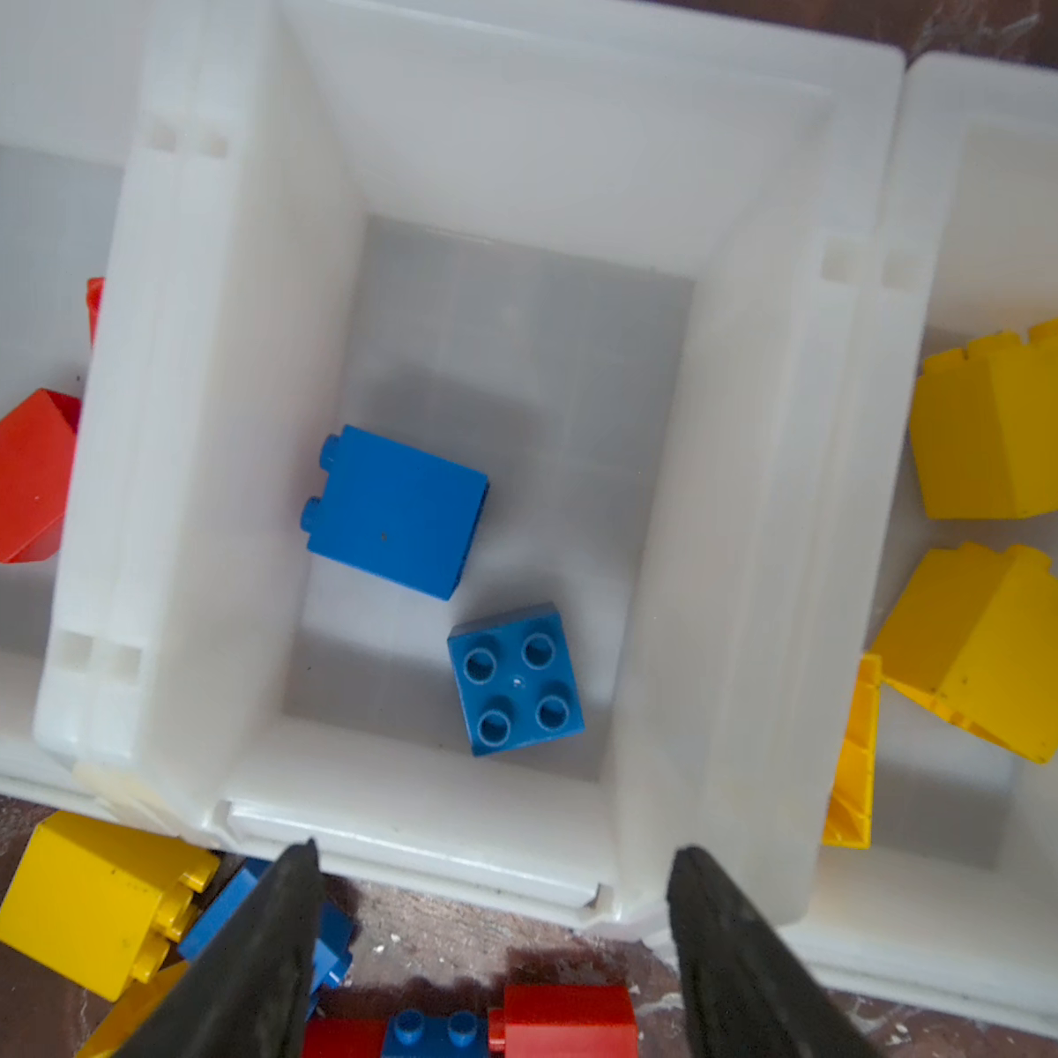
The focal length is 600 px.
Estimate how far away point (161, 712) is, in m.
0.112
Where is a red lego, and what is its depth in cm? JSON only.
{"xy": [11, 472], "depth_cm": 17.1}
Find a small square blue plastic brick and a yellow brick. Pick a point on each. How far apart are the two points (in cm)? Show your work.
Small square blue plastic brick: at (394, 516), depth ~ 14.9 cm
Yellow brick: at (999, 641), depth ~ 14.5 cm
Gap across the image ~ 15.1 cm
Depth gap = 14.9 - 14.5 = 0.4 cm
Total distance = sqrt(gap across the image**2 + depth gap**2) = sqrt(15.1**2 + 0.4**2) = 15.1 cm
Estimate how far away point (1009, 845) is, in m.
0.174
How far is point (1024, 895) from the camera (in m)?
0.168
